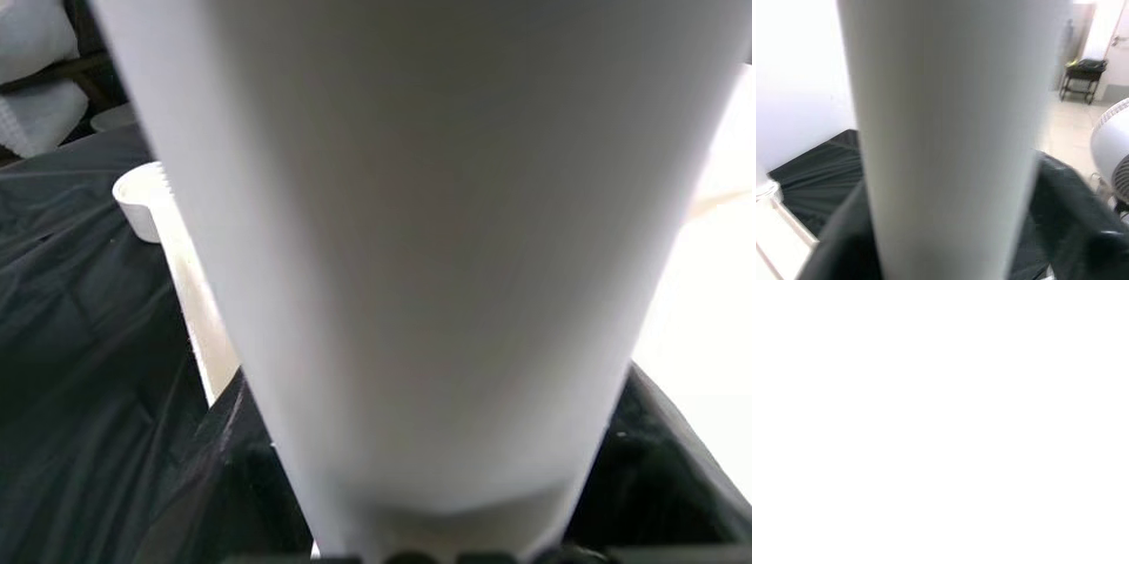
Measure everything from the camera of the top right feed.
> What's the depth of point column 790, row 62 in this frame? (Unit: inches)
21.4 inches
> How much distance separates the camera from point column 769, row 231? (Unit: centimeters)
41.4 centimeters
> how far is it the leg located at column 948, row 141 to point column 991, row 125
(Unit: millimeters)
10 millimeters
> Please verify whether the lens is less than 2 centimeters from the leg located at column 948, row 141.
No
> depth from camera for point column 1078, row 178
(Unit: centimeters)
6.8 centimeters
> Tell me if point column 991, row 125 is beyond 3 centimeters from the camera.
Yes
